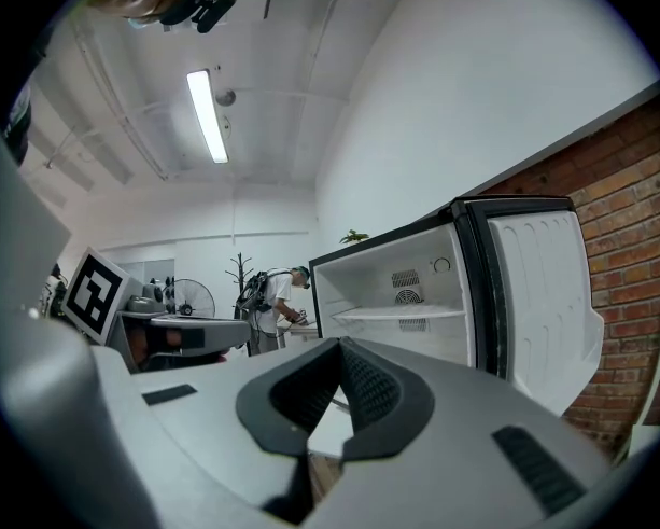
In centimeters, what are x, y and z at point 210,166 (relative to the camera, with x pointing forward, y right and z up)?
(208.8, -198.2, 158.4)

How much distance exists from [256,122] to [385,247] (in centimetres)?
235.5

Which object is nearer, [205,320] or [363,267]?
[205,320]

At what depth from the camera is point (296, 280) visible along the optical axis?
177.3 cm

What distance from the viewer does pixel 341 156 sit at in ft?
5.329

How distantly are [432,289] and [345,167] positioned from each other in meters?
1.639

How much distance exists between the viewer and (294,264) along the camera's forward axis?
255.8 centimetres

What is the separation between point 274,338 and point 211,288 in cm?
145.3

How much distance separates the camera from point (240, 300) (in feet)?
5.110

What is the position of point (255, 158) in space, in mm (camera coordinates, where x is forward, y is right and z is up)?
(2150, -1177, 1635)

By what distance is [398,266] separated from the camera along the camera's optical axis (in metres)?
0.494

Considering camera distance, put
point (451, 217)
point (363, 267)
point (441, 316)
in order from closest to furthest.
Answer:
point (451, 217) < point (441, 316) < point (363, 267)

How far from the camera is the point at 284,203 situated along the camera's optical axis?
8.892 feet

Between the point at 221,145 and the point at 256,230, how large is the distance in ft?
4.350

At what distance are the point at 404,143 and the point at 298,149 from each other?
180.6cm

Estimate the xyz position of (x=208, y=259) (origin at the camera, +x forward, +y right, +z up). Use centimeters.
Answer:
(219.1, -187.3, 7.1)

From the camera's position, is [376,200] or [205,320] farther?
[376,200]

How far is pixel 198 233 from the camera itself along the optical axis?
2199 mm

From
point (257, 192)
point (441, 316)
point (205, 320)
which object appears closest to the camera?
point (205, 320)

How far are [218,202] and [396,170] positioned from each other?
2.799 meters

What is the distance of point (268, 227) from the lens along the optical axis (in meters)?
2.549

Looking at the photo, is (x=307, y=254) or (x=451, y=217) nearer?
(x=451, y=217)

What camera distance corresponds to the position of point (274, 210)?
263.0 cm
